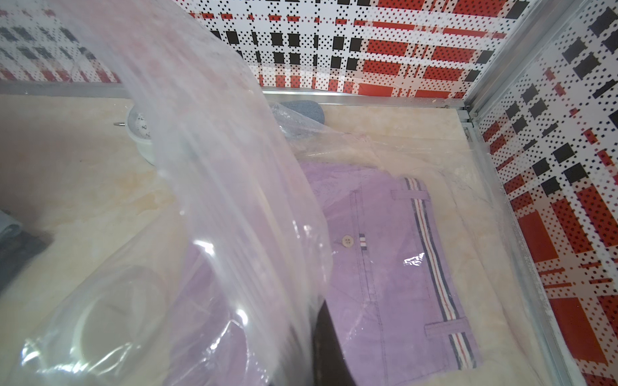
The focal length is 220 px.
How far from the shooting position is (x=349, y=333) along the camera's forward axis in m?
0.259

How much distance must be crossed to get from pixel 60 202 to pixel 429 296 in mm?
540

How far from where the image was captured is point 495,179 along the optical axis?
15.69 inches

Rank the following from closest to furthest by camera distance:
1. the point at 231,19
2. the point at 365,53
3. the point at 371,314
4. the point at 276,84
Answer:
1. the point at 371,314
2. the point at 231,19
3. the point at 365,53
4. the point at 276,84

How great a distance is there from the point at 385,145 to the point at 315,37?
216mm

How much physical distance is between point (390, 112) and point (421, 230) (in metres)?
0.241

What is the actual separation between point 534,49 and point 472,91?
10.5cm

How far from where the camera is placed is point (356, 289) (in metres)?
0.284

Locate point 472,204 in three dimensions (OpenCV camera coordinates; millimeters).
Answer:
(262, 17, 362)

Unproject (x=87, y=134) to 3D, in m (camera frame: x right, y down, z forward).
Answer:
(-0.400, -0.099, 0.396)

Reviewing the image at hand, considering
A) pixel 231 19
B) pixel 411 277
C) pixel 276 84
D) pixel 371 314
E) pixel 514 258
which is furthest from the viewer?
pixel 276 84

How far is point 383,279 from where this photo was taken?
11.49 inches

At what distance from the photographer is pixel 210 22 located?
0.373 metres

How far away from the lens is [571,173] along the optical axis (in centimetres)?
30.5

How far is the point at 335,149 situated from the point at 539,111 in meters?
0.312

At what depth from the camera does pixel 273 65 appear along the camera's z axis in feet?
1.433

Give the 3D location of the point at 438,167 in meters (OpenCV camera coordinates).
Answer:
(0.224, -0.042, 0.390)

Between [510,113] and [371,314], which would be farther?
[510,113]

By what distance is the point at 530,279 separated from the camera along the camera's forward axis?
0.324m

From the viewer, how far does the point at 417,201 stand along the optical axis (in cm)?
35.2

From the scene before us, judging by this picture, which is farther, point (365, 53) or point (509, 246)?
point (365, 53)

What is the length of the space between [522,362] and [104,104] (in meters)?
0.758

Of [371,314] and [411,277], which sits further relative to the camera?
[411,277]
